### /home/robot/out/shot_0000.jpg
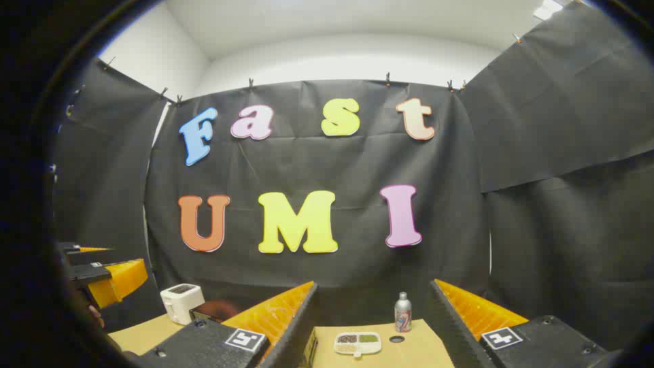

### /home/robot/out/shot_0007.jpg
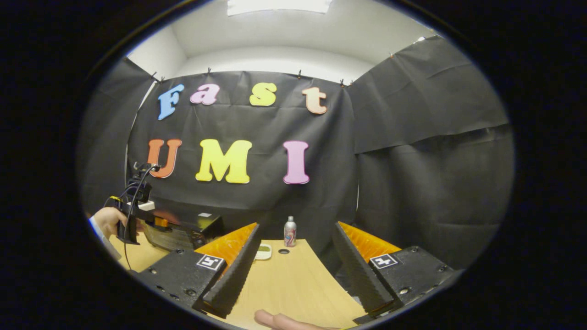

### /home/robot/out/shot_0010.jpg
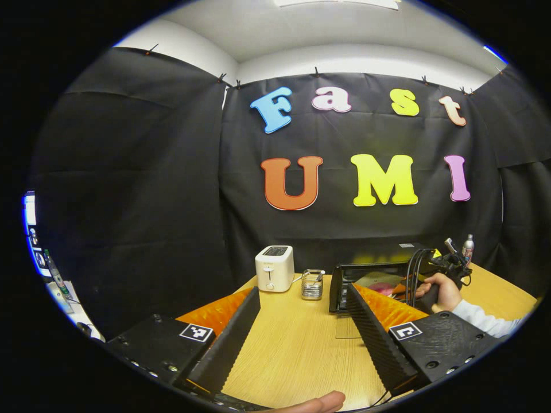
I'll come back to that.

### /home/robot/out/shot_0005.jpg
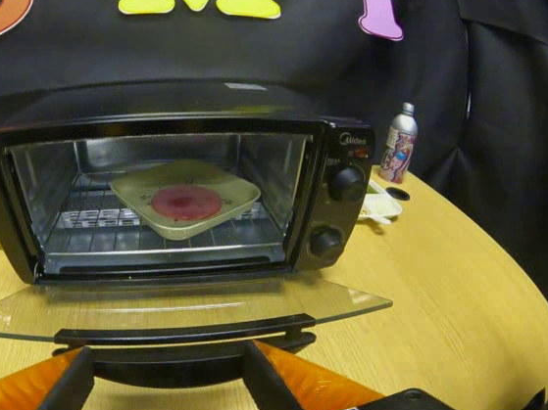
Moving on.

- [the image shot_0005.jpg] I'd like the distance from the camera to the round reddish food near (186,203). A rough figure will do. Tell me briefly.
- Depth: 317 mm.
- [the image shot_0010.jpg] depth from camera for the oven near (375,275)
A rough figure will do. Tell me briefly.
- About 381 mm from the camera.
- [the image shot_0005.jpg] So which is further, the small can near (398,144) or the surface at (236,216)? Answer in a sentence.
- It would be the small can near (398,144).
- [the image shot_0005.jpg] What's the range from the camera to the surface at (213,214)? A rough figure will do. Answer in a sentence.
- The camera is 307 mm from the surface at (213,214).
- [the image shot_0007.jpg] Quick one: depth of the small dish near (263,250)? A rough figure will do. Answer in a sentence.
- It's roughly 598 mm from the lens.
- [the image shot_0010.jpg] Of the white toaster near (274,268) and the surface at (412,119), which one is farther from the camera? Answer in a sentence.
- The surface at (412,119) lies farther out.
